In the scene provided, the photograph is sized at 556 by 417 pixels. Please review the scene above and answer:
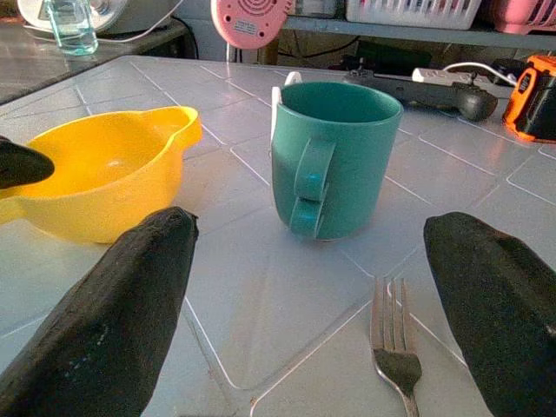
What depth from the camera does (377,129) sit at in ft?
0.595

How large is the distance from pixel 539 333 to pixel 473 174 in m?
0.308

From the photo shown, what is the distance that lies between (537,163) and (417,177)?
0.146m

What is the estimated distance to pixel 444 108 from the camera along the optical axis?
0.450m

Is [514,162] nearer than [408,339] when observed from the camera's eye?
No

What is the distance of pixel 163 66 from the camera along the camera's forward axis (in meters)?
0.583

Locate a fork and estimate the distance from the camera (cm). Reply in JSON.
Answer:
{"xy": [393, 347], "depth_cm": 16.8}

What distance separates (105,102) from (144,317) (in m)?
0.432

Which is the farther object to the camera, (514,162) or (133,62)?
(133,62)

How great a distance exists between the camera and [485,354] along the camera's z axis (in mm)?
74

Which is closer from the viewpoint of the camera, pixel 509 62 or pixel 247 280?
pixel 247 280

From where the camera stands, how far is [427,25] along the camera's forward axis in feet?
1.813

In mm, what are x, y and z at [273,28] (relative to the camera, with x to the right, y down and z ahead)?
(-7, -279, 554)

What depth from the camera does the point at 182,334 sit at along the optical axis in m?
0.170

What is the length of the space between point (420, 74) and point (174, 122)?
43.3 cm

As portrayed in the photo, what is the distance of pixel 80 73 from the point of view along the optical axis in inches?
21.07

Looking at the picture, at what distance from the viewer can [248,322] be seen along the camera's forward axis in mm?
178

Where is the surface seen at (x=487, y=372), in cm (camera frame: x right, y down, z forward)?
(4.4, 3.5, 7.3)
